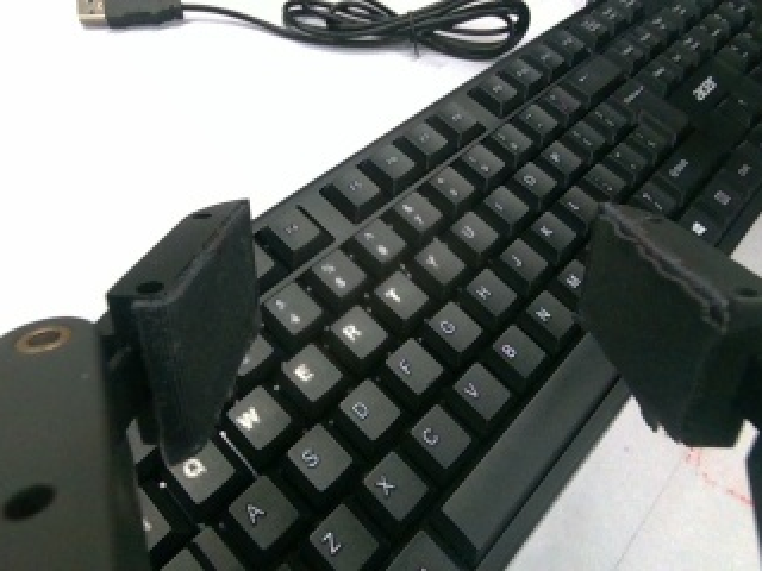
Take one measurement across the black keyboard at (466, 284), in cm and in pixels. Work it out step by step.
Actual size ~ 12.7 cm
Opposite edges: (318, 179), (625, 397)
Apparent size = sqrt((625 - 318)**2 + (397 - 179)**2) = 377 px
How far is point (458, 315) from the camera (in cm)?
16.3
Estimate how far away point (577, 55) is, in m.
0.24
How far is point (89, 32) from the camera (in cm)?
23.6
